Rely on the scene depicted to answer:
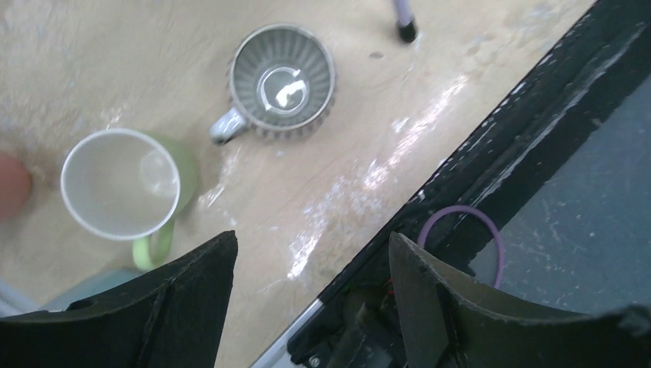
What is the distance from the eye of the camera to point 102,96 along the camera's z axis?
31.8 cm

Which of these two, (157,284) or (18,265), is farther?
(18,265)

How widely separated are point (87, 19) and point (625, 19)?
1.908ft

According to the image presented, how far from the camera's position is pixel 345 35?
345 mm

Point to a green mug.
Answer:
[123,184]

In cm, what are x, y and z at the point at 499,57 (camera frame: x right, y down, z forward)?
(19.2, -14.8, 37.3)

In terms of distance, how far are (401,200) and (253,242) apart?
0.172 m

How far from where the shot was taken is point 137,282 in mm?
89

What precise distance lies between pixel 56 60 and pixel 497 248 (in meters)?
0.508

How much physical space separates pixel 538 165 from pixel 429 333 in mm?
378

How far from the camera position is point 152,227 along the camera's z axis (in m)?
0.251

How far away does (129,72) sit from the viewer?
12.55 inches

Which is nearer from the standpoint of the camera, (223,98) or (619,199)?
(223,98)

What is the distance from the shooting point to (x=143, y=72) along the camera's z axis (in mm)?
321

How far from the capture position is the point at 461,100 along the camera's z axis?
37.3 cm

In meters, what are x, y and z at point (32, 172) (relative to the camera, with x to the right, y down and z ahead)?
(-0.291, -0.014, 0.318)

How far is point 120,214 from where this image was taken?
26.6cm

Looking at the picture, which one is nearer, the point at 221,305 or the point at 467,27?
the point at 221,305
